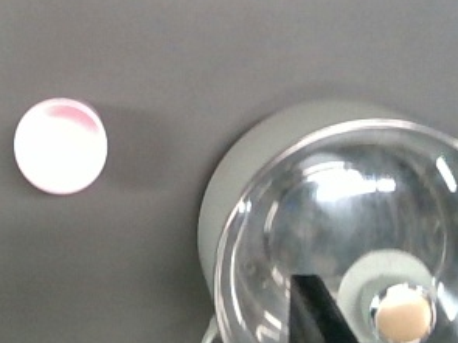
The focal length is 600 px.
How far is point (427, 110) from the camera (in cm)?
57.0
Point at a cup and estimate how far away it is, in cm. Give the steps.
Position in the image: (61, 146)
Opposite edges: (60, 98), (60, 194)
Apparent size = 194 - 98 = 96 px
Real size ≈ 8.5 cm
Depth = focal length * real size / apparent size = 600 * 8.5 / 96 = 53.1 cm
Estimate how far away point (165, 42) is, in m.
0.57
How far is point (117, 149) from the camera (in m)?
0.57
